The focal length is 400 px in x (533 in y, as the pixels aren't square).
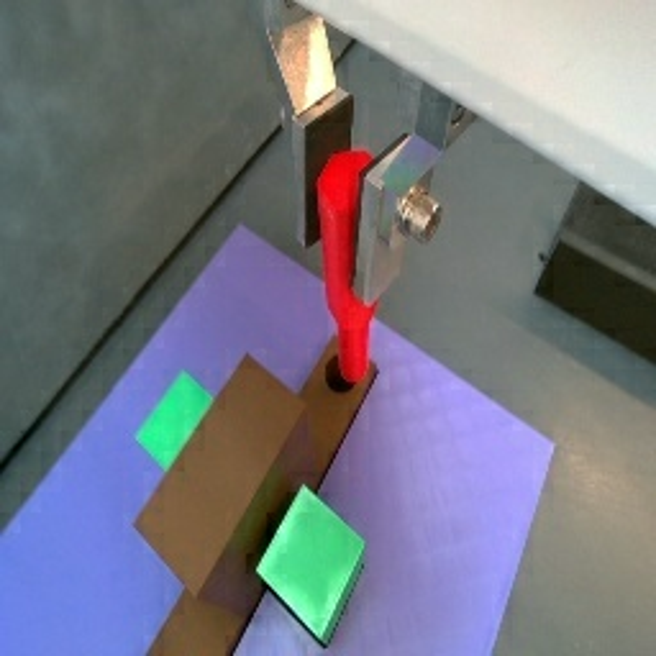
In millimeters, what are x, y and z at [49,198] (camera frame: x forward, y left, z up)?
(299, 203, 75)

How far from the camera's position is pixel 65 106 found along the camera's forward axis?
0.996 ft

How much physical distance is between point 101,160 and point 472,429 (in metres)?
0.312

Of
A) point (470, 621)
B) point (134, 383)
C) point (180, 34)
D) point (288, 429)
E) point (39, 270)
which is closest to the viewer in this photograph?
point (288, 429)

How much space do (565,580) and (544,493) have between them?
39 millimetres

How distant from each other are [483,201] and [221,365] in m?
0.263

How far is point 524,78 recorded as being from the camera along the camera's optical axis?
6.1 cm

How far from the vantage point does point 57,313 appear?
30.3 centimetres

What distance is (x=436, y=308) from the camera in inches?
12.65

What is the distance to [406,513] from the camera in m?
0.208

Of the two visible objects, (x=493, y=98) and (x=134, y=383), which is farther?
(x=134, y=383)

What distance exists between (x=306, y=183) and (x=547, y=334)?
0.819 feet

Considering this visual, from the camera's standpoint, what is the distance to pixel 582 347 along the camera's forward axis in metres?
0.301

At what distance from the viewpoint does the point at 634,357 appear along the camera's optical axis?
0.296 m

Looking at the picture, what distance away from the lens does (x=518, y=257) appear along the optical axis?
13.30 inches

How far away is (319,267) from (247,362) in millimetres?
196

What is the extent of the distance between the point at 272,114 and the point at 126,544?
0.324 m

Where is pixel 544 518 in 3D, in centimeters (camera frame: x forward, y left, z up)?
(25.3, -14.3, -9.0)

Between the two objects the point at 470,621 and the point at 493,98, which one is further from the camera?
the point at 470,621

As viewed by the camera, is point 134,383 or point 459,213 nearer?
point 134,383

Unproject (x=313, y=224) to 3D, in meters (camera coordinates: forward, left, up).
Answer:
(0.151, 0.002, 0.030)

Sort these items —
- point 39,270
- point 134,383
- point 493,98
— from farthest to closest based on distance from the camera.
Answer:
point 39,270
point 134,383
point 493,98

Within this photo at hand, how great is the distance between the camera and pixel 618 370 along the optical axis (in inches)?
11.51
